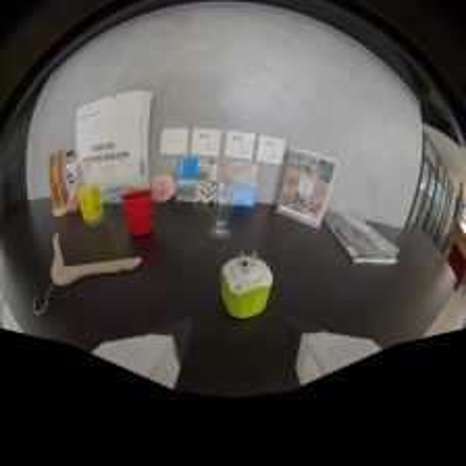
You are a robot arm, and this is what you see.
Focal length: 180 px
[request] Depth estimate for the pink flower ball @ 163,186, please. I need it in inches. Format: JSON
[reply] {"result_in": 14.4}
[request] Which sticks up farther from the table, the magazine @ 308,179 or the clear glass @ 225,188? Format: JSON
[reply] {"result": "magazine"}
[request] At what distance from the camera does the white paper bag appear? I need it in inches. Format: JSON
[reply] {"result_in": 14.3}
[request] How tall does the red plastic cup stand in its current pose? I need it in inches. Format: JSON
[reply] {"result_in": 3.6}
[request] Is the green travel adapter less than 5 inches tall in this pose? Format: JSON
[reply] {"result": true}
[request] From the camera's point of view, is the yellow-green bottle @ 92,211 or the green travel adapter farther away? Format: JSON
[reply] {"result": "yellow-green bottle"}
